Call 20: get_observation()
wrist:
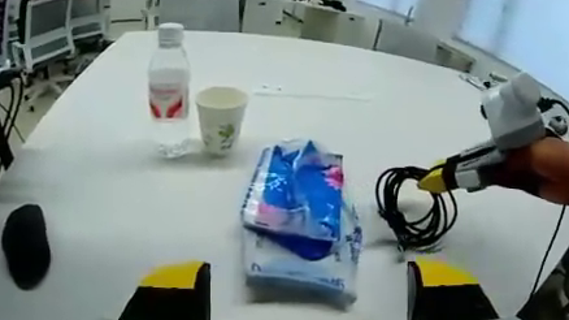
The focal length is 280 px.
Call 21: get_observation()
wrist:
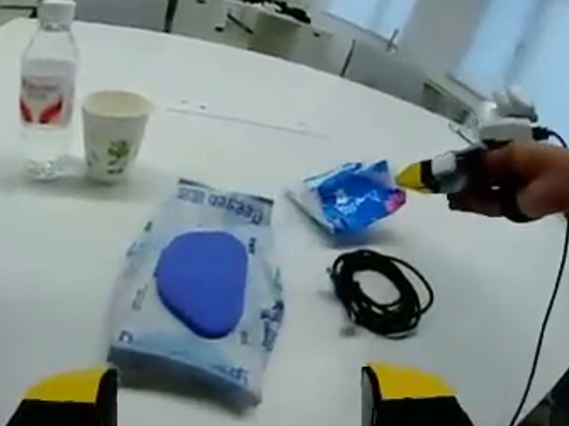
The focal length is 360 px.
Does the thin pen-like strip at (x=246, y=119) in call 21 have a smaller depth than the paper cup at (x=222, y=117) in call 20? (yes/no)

no

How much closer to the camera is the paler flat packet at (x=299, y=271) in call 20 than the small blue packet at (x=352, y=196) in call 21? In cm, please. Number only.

18.4

